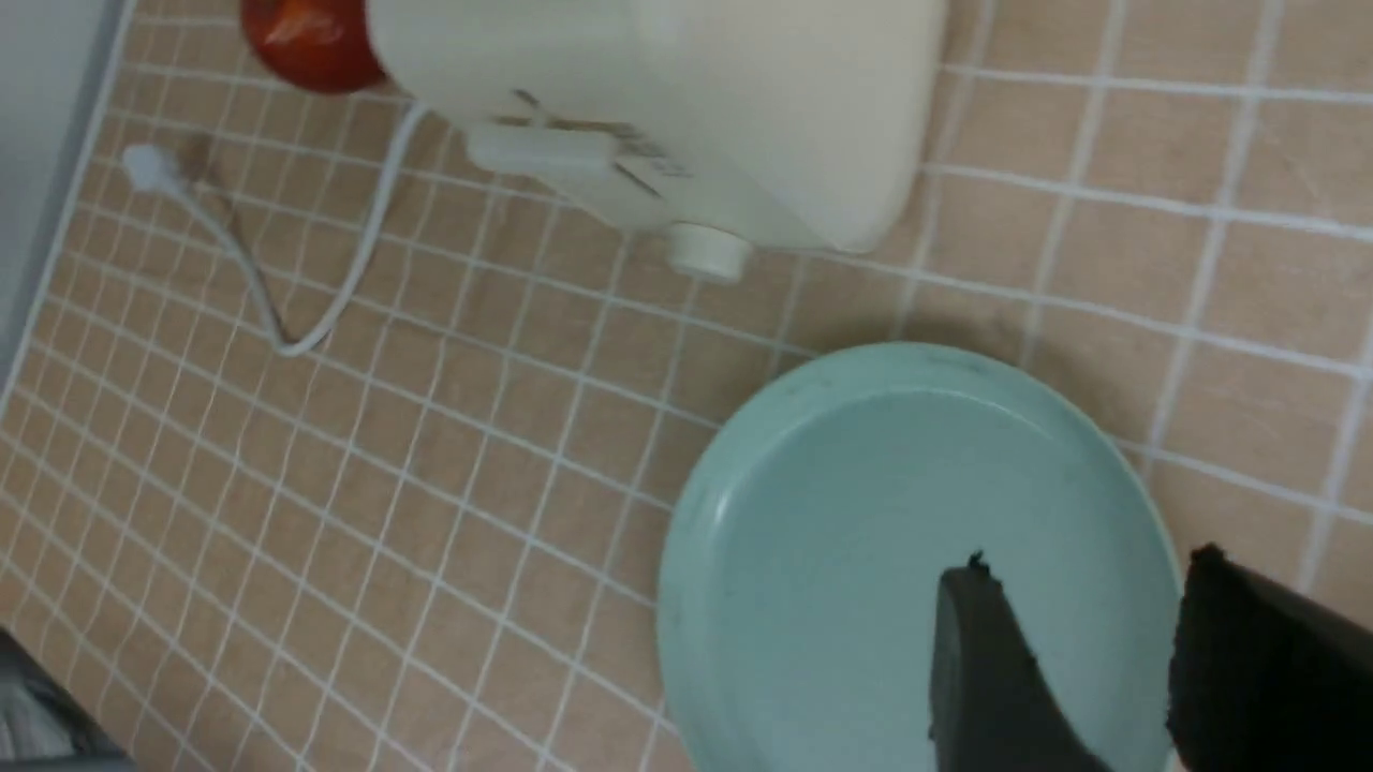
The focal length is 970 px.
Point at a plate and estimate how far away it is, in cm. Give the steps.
Location: (908, 459)
Edge pixels: (664, 557), (1174, 557)
Apparent size = 1174 - 664 = 510 px
Actual size ≈ 18.6 cm
Distance from the camera = focal length * actual size / apparent size = 970 * 18.6 / 510 = 35.4 cm
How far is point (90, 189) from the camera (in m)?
0.789
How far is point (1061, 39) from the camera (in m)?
0.359
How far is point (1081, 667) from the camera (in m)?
0.309
